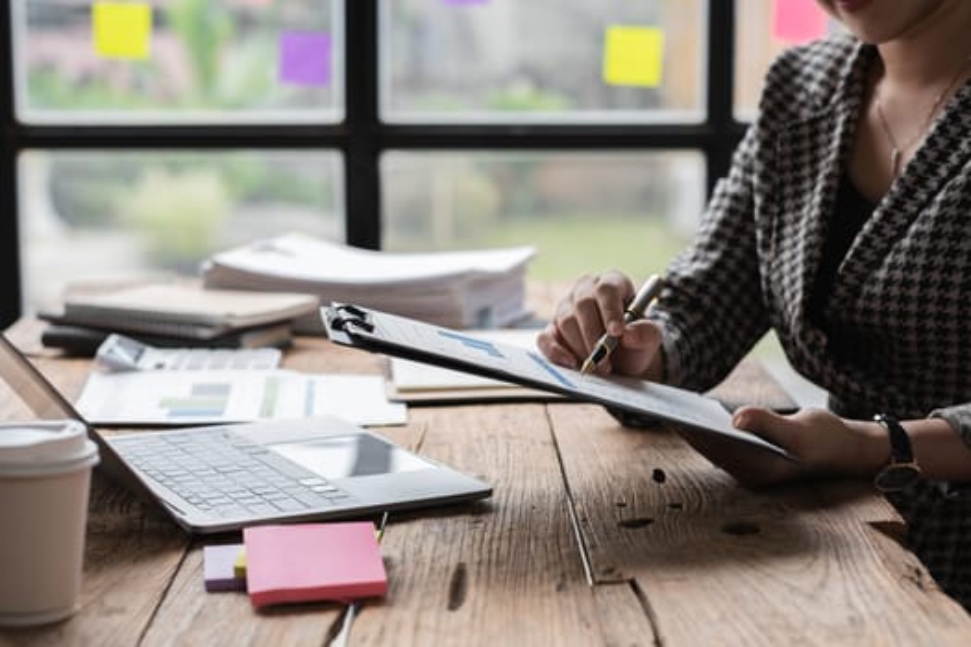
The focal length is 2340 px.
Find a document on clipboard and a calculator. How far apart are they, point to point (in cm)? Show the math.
Document on clipboard: at (528, 370), depth ≈ 136.7 cm
Calculator: at (180, 357), depth ≈ 181.3 cm
Difference in the image plane ≈ 26.2 cm
Depth difference = 181.3 − 136.7 = 44.6 cm
Distance = √(difference in the image plane² + depth difference²) = √(26.2² + 44.6²) = 51.7 cm
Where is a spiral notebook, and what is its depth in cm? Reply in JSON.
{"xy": [184, 309], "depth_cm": 188.8}
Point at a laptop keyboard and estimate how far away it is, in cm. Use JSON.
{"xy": [228, 474], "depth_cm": 138.6}
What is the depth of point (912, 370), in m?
1.66
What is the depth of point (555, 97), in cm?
249.2
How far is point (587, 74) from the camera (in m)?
2.49
